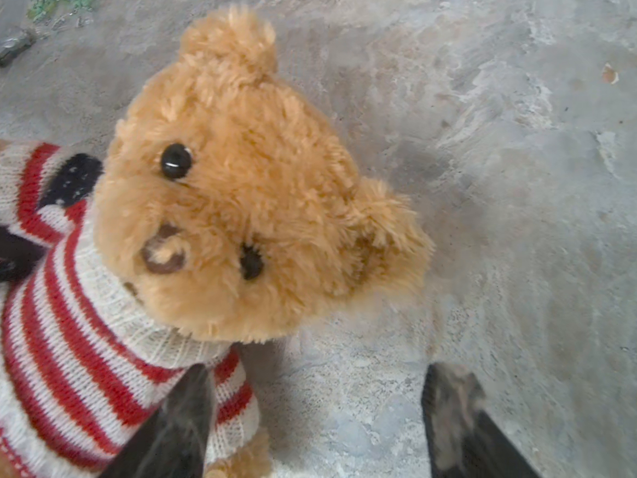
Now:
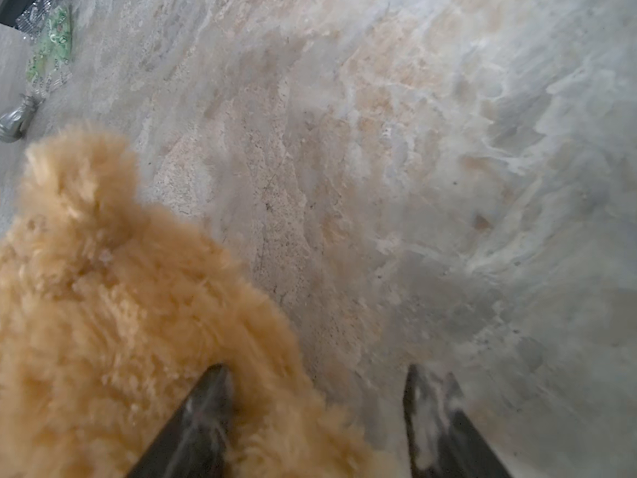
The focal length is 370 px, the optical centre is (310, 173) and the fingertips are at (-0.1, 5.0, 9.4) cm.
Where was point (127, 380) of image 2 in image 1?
[294, 137]
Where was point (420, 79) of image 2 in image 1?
[416, 56]
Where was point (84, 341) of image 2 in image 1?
[269, 113]
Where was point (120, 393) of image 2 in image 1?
[291, 144]
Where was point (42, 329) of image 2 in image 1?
[246, 103]
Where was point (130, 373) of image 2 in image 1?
[295, 134]
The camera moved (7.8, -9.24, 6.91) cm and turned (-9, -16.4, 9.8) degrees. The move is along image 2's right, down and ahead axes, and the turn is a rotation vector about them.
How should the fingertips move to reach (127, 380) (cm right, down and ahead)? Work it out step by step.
In image 1: (294, 137)
Lens distortion: small
Corrected for the turn = (294, 137) rotated by (9, 16.4, -9.8) degrees = (391, 69)
Parallax in y = 69 − 380 = -311 px
Pixels from centre = 69 − 173 = -104 px
Depth = (focal length × move down − pixels from centre × move ahead) ÷ parallax = (370 × (-9.24) − (-104) × 6.91) ÷ (-311) = (-3418.8 − (-718.64)) ÷ (-311) = -2700.16 ÷ (-311) = 8.7 cm
Right of the camera ≈ -4.3 cm
Down from the camera ≈ 4.5 cm
From the fingertips = (right, down, depth) − fingertips = (-4.3, 4.5, 8.7) − (-0.1, 5.0, 9.4) = (-4.2, -0.5, -0.7) cm
Between the fingers? maybe
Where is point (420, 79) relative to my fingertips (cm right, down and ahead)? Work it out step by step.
In image 1: (416, 56)
Lens distortion: small
Corrected for the turn = (416, 56) rotated by (9, 16.4, -9.8) degrees = (525, -64)
Parallax in y = -64 − 79 = -143 px
Pixels from centre = -64 − 173 = -237 px
Depth = (focal length × move down − pixels from centre × move ahead) ÷ parallax = (370 × (-9.24) − (-237) × 6.91) ÷ (-143) = (-3418.8 − (-1637.67)) ÷ (-143) = -1781.13 ÷ (-143) = 12.5 cm
Right of the camera ≈ 3.7 cm
Down from the camera ≈ -3.0 cm
From the fingertips = (right, down, depth) − fingertips = (3.7, -3.0, 12.5) − (-0.1, 5.0, 9.4) = (3.8, -8.0, 3.1) cm
Between the fingers? no
